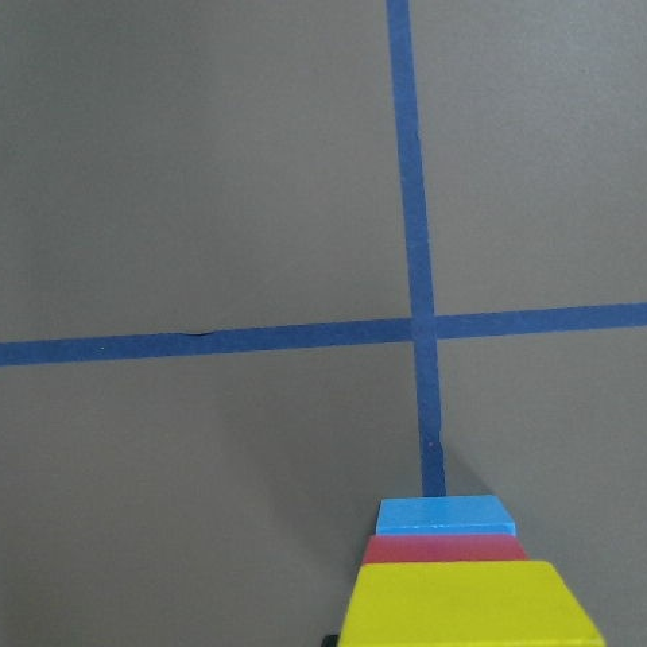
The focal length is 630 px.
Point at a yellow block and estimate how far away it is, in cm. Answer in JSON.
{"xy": [418, 603], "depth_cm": 15.0}
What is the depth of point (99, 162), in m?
0.27
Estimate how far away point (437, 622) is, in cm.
14.1
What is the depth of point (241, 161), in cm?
26.9
